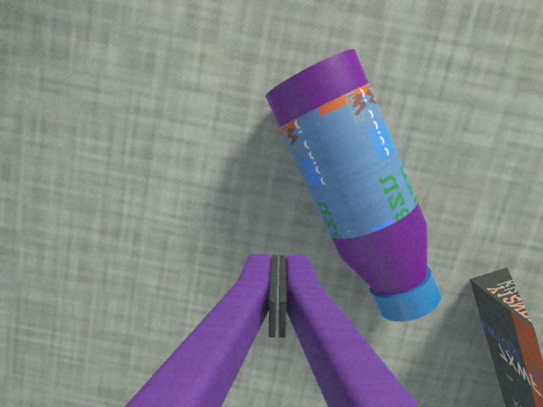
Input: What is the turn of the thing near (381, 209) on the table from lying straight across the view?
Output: 64 deg
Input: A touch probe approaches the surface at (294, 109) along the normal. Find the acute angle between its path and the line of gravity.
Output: 38 deg
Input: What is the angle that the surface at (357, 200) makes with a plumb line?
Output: 75 deg
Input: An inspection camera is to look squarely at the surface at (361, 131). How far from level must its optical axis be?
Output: 71 deg
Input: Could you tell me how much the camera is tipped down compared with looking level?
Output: 79 deg
